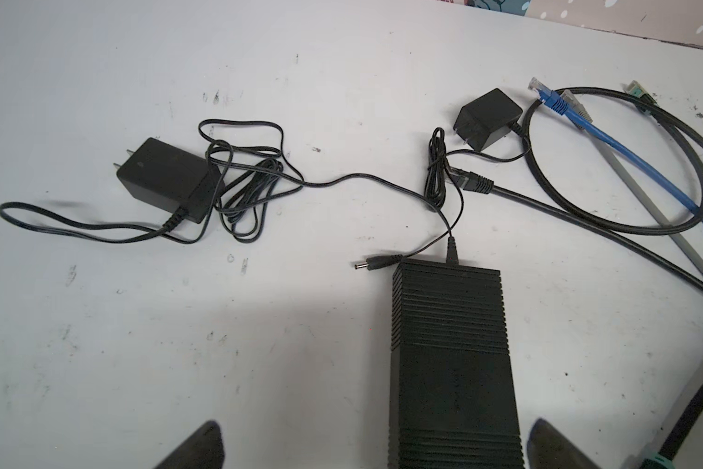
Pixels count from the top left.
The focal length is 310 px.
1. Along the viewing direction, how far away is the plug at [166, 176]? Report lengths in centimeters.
19.9
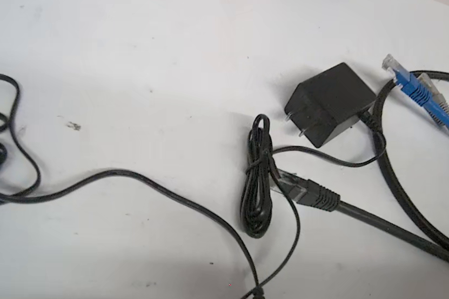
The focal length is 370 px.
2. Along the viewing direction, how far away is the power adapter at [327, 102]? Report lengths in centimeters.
22.3
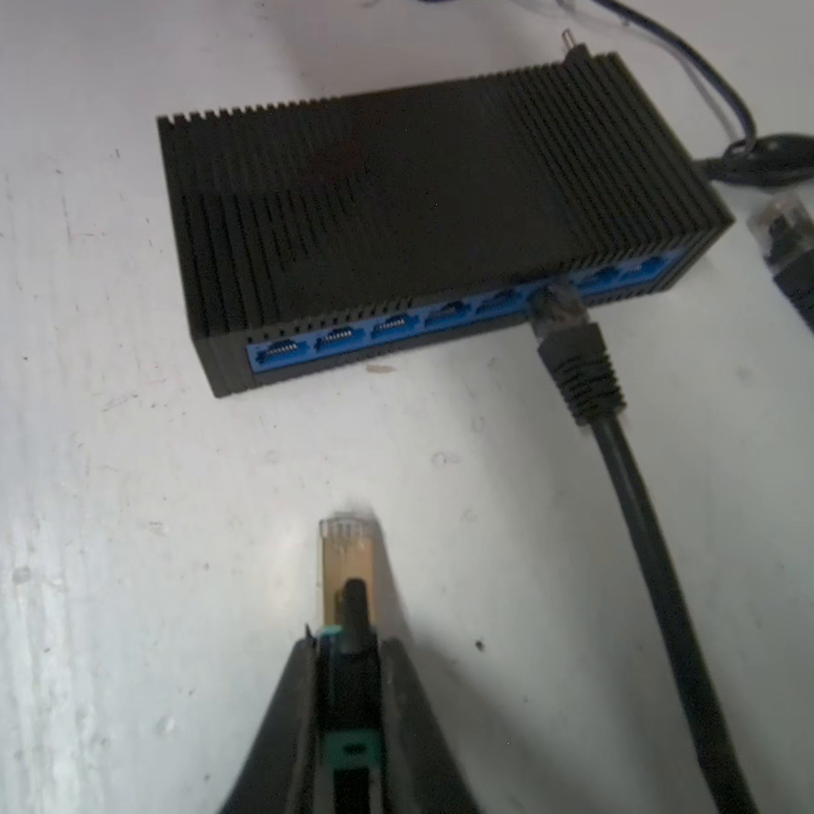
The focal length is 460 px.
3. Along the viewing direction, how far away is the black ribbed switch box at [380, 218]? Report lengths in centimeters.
11.3
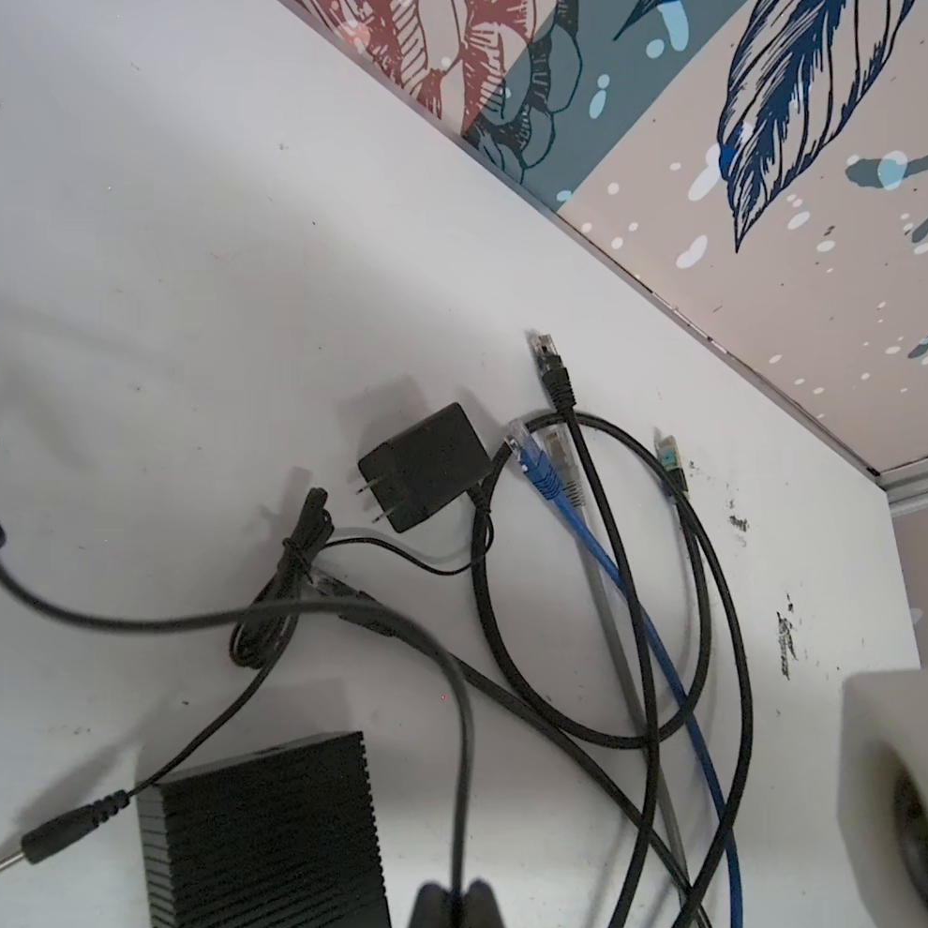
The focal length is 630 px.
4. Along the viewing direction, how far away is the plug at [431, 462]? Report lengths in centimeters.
26.8
